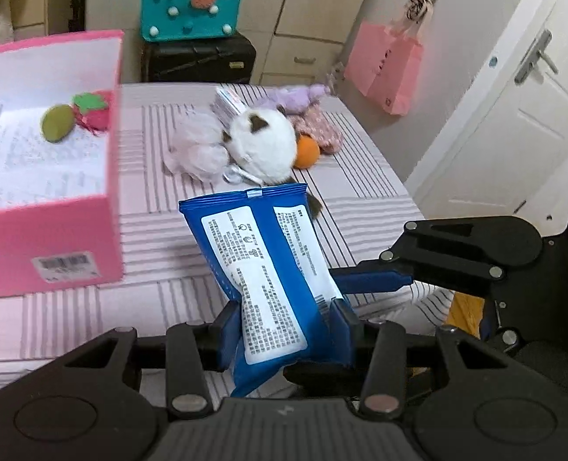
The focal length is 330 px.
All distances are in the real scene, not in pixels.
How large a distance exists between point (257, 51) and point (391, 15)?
54.8 cm

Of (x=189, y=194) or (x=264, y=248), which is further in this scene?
(x=189, y=194)

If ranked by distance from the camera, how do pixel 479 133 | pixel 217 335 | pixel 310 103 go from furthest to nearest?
1. pixel 479 133
2. pixel 310 103
3. pixel 217 335

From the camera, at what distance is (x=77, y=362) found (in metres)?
0.071

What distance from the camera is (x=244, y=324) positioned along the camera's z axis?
14.2cm

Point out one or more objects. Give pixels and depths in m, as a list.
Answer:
- white plush cat (262, 144): 0.337 m
- pink box (30, 234): 0.165 m
- orange ball (306, 151): 0.391 m
- green toy (57, 123): 0.307 m
- striped worktop (157, 168): 0.345 m
- blue wipes packet (267, 277): 0.164 m

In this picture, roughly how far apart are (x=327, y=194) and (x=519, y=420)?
365 millimetres

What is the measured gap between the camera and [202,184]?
0.350 metres

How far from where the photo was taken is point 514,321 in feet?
0.397

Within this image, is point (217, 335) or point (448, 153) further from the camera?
point (448, 153)

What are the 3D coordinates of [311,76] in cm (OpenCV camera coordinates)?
(12.5, -69.8, 136.4)

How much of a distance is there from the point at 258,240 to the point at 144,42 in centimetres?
97.4

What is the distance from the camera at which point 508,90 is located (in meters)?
0.804

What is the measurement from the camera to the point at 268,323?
145mm

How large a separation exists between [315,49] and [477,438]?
1.456 metres

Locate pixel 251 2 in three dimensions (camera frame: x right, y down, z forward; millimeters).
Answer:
(-118, -821, 968)

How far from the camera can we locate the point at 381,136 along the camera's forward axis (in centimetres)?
117.4

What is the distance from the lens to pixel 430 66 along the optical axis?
89.3 cm
